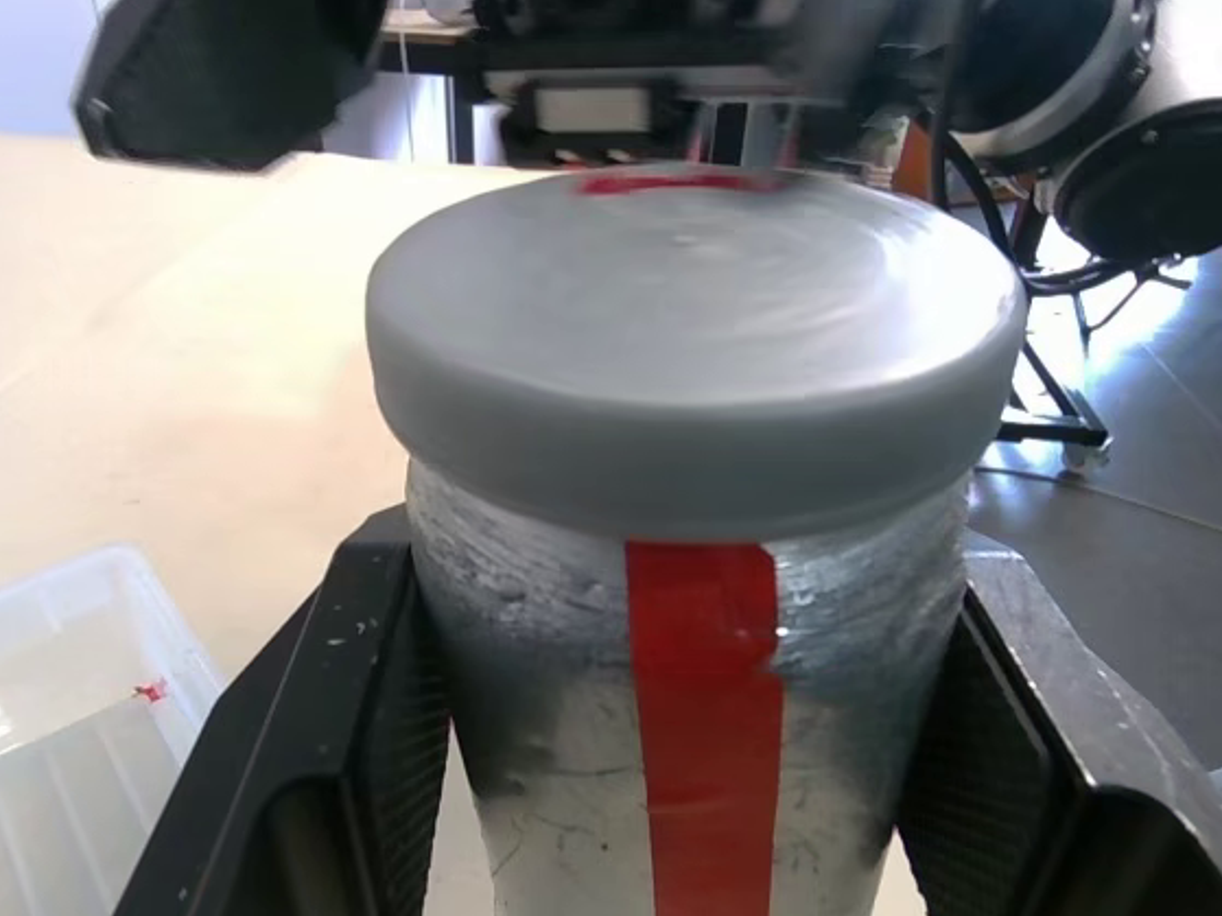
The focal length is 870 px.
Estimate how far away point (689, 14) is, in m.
0.111
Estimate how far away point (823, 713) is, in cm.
6.3
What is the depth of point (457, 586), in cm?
6.6
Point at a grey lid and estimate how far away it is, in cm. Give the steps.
Position in the image: (578, 326)
Edge pixels: (372, 357), (1015, 357)
Span in pixels = 1015 - 372 = 643 px
True span ≈ 4.5 cm
Depth = focal length · true span / span in pixels = 870 · 4.5 / 643 = 6.1 cm
